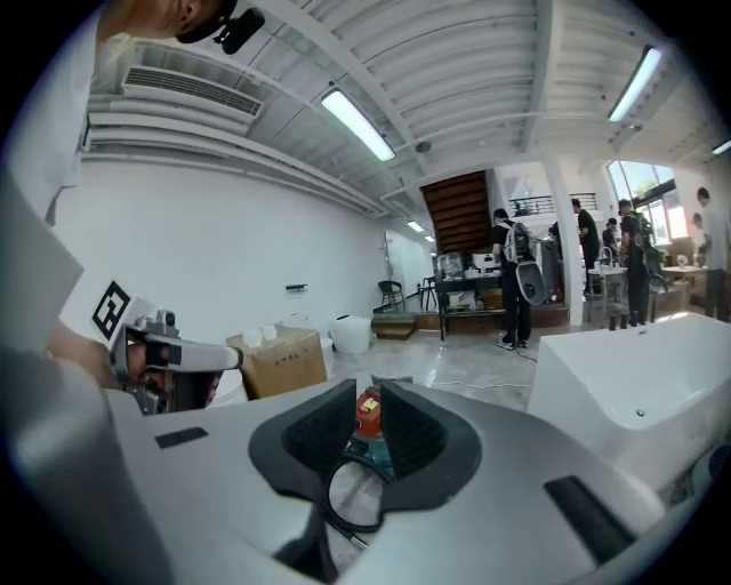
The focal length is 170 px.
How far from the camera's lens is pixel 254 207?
1.720 m

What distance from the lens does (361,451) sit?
0.599m

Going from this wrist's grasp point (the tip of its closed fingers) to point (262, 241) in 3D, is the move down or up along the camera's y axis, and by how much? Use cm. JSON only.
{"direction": "up", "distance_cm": 67.5}

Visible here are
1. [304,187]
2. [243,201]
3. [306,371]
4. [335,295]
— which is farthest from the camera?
[335,295]

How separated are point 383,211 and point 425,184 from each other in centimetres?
116.6

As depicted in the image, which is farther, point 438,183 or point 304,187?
point 438,183

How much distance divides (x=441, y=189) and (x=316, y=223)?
2.517 metres

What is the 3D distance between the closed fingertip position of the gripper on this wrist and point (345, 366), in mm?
2123

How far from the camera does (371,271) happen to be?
380.9 centimetres

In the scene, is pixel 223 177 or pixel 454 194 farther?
pixel 454 194

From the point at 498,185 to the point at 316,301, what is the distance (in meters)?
3.495

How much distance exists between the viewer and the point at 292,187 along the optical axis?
2189mm

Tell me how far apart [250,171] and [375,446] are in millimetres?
2696

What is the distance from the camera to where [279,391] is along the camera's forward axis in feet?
3.387

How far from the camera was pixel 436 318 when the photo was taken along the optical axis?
2829 millimetres

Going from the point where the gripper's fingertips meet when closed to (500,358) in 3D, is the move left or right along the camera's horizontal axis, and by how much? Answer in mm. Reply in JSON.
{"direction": "right", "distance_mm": 1444}

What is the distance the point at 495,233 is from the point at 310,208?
2.547 metres

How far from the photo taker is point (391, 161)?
2.384m

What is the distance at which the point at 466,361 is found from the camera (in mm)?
1653

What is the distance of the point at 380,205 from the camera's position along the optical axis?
3.376m

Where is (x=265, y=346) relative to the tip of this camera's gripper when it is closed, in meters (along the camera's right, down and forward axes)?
(-0.691, 0.309, 0.950)

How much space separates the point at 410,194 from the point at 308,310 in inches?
114.14

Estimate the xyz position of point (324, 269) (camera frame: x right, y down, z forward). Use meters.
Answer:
(-0.671, -0.393, 2.656)

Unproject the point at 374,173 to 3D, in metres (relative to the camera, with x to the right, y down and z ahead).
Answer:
(0.114, -2.124, 2.669)

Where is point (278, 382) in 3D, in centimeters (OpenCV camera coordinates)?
(-61.5, 60.7, 103.6)

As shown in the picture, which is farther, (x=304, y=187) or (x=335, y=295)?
(x=335, y=295)

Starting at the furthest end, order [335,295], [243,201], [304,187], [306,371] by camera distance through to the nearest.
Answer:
1. [335,295]
2. [304,187]
3. [243,201]
4. [306,371]
